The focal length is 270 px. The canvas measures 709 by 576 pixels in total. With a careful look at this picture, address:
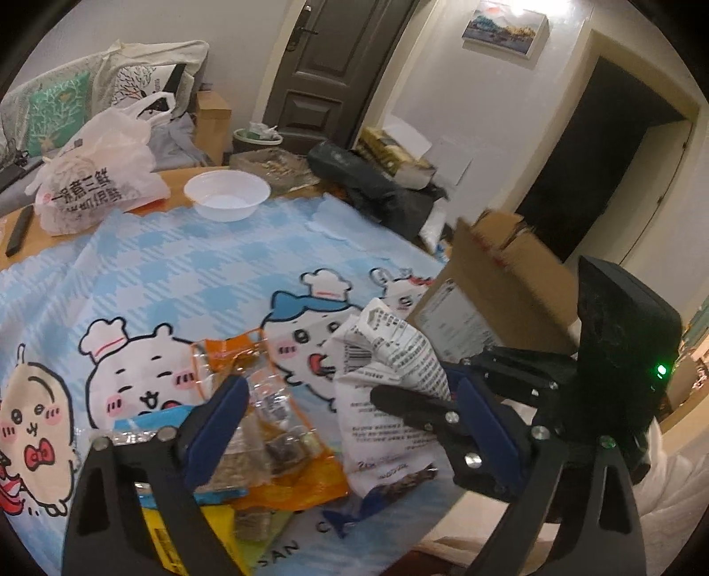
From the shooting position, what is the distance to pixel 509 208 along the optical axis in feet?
4.947

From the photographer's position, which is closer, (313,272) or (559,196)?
(313,272)

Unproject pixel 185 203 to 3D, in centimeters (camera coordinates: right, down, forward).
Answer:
(-27.7, -15.9, 36.4)

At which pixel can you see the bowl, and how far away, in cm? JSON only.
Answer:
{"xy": [227, 195], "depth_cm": 40.5}

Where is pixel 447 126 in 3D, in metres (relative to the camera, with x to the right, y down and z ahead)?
(0.654, -1.214, 1.529)

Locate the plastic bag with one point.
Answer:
[95, 177]

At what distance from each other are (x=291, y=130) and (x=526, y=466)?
2226 millimetres

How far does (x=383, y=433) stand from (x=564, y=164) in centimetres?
301.9

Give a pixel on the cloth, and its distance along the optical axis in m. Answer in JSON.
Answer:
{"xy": [213, 262], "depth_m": 0.306}

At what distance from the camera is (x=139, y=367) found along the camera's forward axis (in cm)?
18.6

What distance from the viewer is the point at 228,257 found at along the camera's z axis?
0.321 m

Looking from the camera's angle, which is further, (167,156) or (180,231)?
(167,156)

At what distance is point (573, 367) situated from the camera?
12.2 centimetres

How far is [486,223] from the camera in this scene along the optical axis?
250 mm

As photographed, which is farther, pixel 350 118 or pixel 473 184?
pixel 350 118

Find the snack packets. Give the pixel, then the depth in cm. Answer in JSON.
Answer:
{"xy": [270, 426], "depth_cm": 17.8}

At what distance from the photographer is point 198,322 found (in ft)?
0.803

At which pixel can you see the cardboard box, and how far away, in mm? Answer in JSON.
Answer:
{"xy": [501, 288], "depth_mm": 206}

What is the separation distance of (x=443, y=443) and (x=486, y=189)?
174.0cm

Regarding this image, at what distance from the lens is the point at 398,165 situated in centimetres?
44.6

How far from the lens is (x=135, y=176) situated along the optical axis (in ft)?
0.842

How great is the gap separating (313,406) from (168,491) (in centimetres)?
19.6
